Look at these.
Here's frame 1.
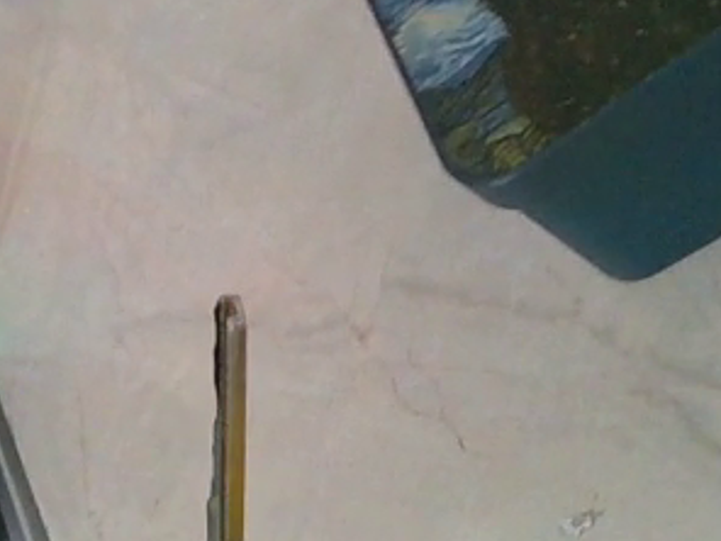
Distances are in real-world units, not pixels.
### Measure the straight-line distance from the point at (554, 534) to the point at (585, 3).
It's about 5 inches.

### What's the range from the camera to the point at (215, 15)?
Depth: 16 inches.

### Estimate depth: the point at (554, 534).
Depth: 10 inches.

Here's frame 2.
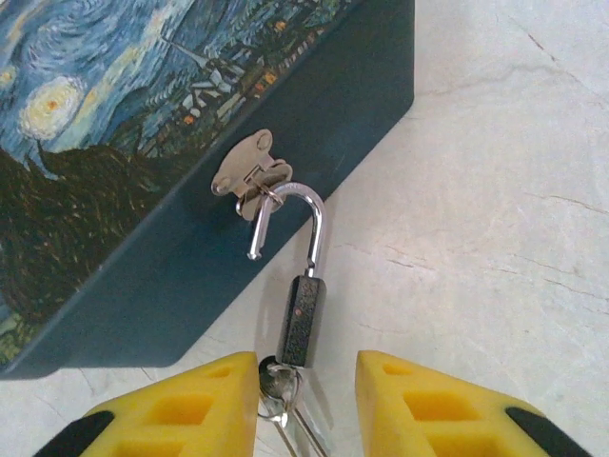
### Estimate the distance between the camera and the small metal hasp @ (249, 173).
Roughly 4 inches from the viewpoint.

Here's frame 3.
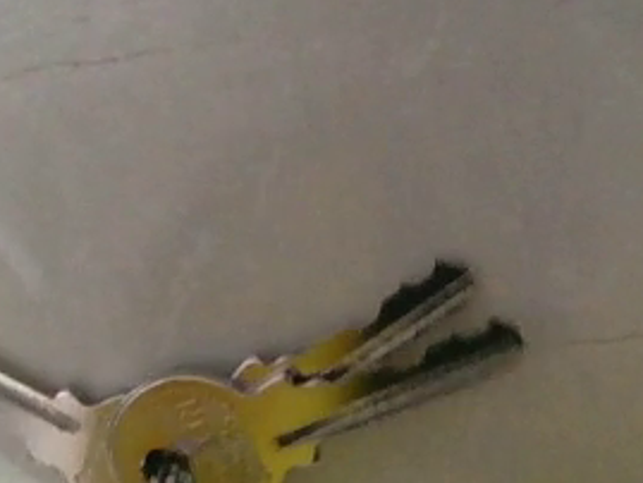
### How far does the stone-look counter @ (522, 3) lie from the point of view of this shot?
Looks like 3 inches.

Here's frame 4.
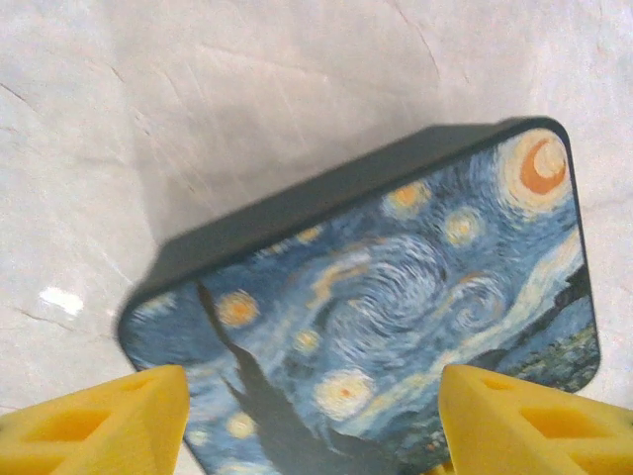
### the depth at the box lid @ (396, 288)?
Maybe 6 inches.

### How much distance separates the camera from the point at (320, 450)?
It's roughly 6 inches from the lens.

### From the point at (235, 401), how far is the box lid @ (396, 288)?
I get 3 inches.

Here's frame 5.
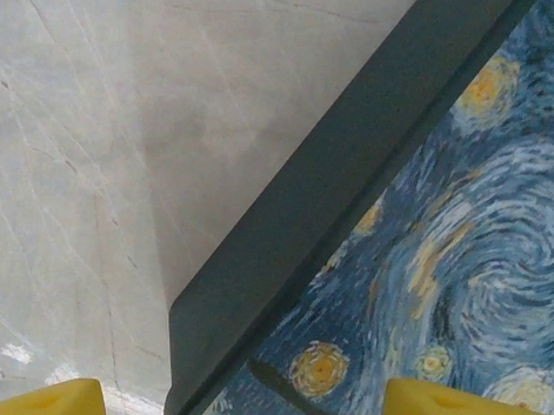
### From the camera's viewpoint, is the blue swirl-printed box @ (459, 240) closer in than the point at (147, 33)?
yep

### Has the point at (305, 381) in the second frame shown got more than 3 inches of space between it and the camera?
yep

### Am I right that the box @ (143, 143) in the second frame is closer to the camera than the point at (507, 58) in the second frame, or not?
yep

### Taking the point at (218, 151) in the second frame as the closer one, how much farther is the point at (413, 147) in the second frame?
The point at (413, 147) in the second frame is farther by 3 inches.

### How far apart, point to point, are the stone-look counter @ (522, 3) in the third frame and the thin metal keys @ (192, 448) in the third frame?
Roughly 2 inches.

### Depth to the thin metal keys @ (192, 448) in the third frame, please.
Around 3 inches.

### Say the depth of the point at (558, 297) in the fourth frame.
Looks like 6 inches.

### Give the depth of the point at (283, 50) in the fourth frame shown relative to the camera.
7 inches from the camera.

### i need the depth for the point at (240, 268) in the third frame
Approximately 3 inches.

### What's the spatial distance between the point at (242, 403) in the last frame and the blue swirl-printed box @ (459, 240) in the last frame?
About 2 inches apart.

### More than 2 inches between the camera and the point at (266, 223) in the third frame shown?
yep

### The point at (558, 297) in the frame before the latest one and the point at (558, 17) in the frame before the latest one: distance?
Estimated: 6 inches.

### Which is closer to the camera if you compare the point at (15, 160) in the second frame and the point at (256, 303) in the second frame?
The point at (15, 160) in the second frame, I think.

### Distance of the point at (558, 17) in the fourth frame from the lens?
8 inches or so.

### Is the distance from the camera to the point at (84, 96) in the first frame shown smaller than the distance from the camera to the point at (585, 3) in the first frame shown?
nope

